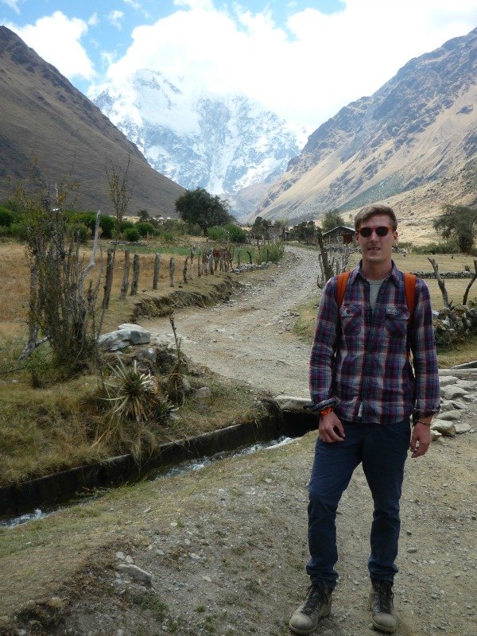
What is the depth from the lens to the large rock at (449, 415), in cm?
720.3
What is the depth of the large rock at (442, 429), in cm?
669.5
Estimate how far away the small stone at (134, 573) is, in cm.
322.1
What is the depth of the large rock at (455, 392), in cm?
803.9
